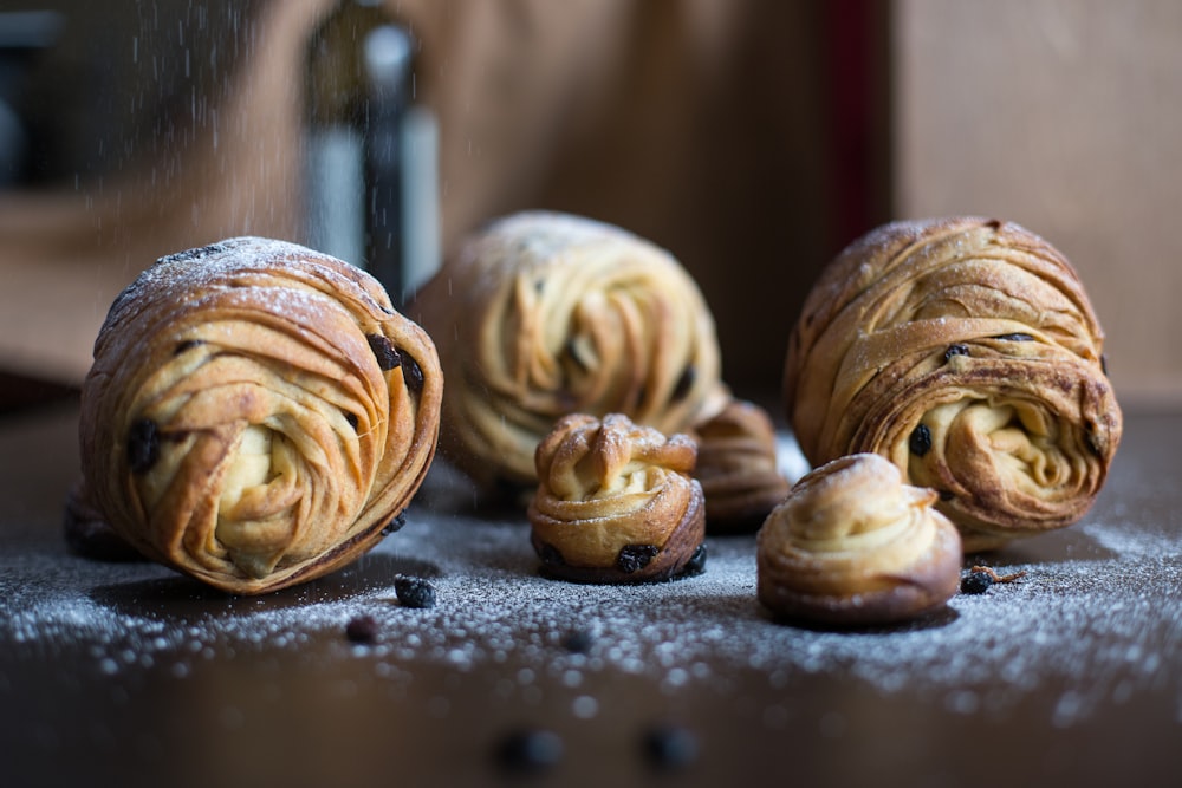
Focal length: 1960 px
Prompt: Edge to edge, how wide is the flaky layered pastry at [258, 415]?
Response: Approximately 90 mm

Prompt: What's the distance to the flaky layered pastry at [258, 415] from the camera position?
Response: Approximately 473 mm

